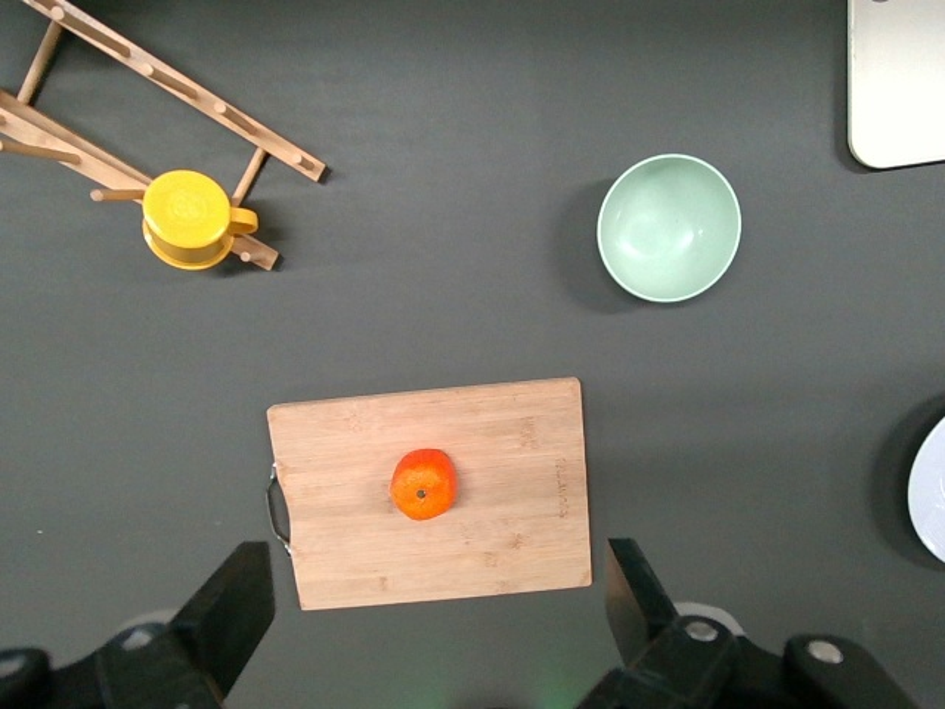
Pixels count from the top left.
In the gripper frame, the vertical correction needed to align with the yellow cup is six inches up.
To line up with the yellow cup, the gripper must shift left.
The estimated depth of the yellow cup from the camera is nineteen inches.
